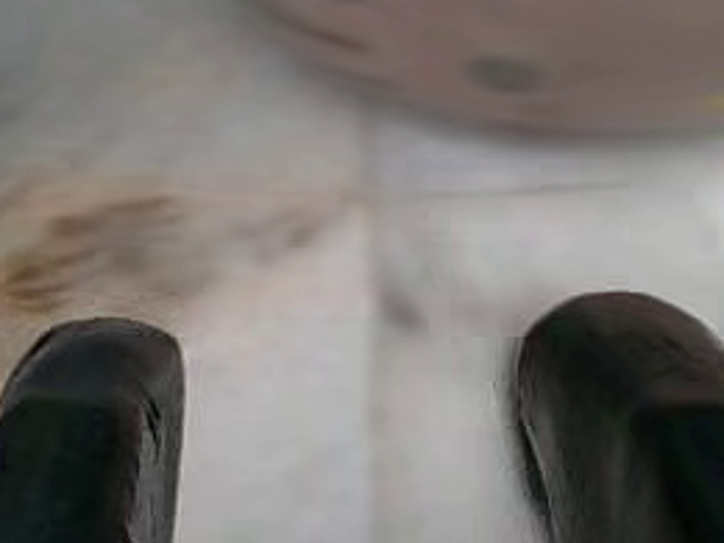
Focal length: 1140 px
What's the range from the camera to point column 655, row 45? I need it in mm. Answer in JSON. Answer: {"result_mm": 460}
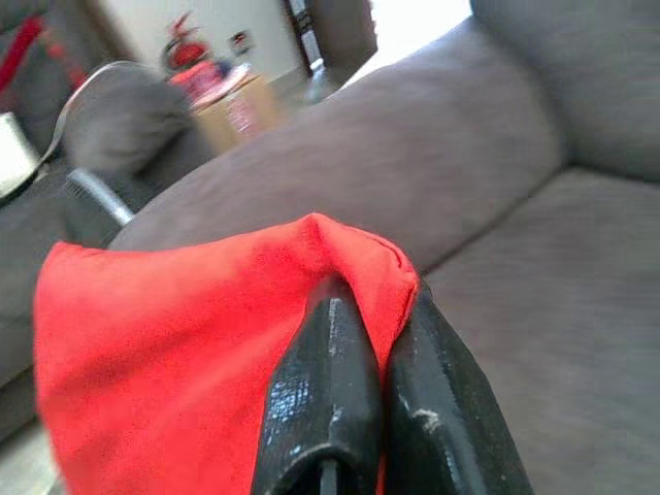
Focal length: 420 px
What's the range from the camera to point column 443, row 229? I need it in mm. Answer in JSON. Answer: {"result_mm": 430}
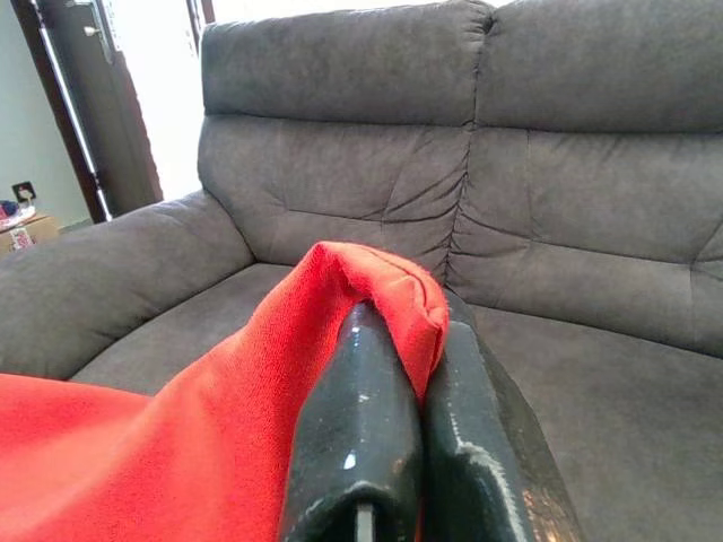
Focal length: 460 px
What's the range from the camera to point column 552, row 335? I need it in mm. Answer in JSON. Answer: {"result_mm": 733}
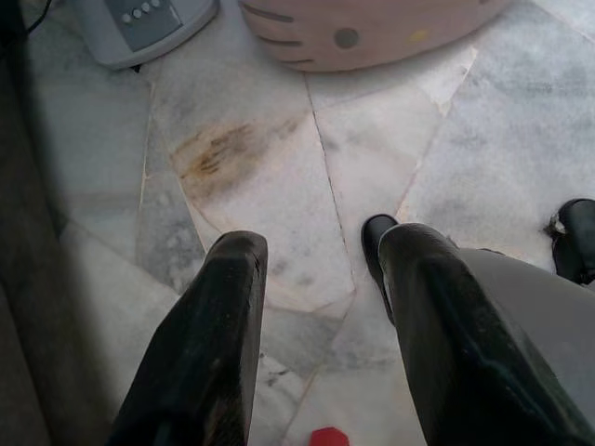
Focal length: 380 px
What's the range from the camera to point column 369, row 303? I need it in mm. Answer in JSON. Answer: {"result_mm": 633}
